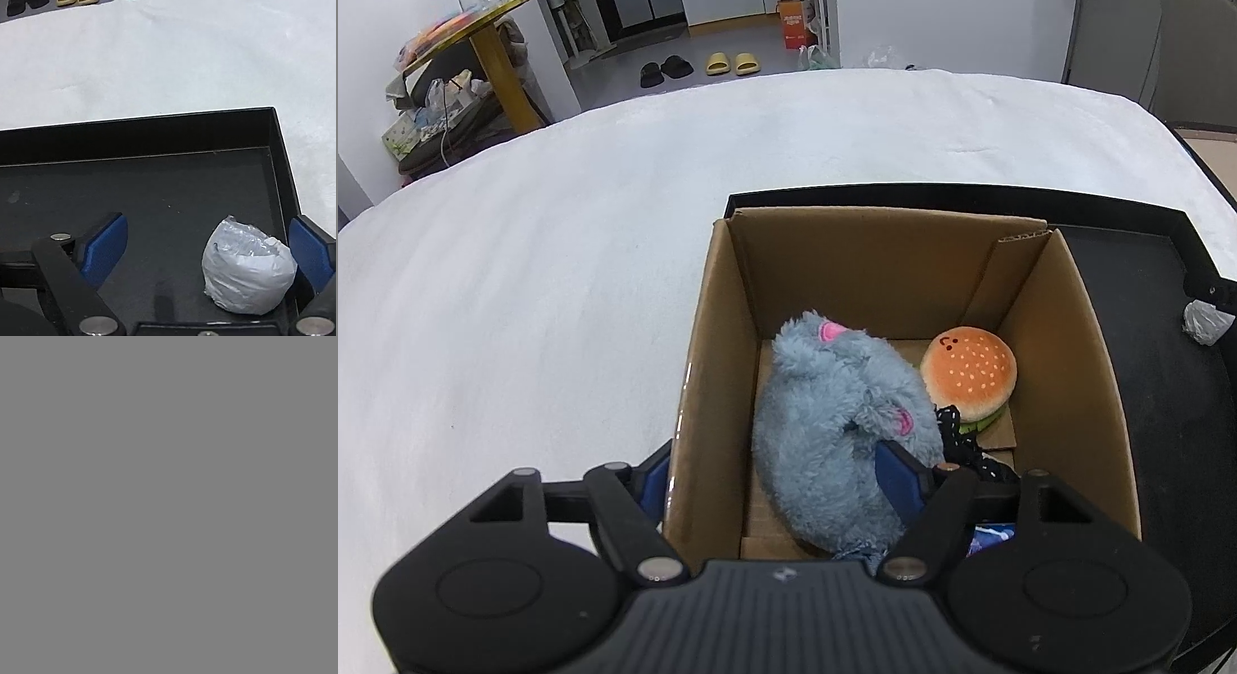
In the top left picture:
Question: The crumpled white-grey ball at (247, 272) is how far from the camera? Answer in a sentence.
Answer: The crumpled white-grey ball at (247, 272) is at a depth of 0.16 metres.

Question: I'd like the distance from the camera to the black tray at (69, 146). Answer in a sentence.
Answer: In camera coordinates, the black tray at (69, 146) has a depth of 0.26 metres.

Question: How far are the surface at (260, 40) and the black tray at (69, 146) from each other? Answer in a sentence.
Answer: The actual distance between the surface at (260, 40) and the black tray at (69, 146) is close to 0.23 metres.

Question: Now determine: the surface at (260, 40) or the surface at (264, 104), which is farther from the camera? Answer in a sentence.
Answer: Looking at the surface at (260, 40) and the surface at (264, 104), the one further back is the surface at (260, 40).

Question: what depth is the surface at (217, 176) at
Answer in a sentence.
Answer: In camera coordinates, the surface at (217, 176) has a depth of 0.24 metres.

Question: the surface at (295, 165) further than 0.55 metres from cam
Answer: No

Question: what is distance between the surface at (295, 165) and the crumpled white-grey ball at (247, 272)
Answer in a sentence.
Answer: The Euclidean distance from the surface at (295, 165) to the crumpled white-grey ball at (247, 272) measures 0.11 metres.

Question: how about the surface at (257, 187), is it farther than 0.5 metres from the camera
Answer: No

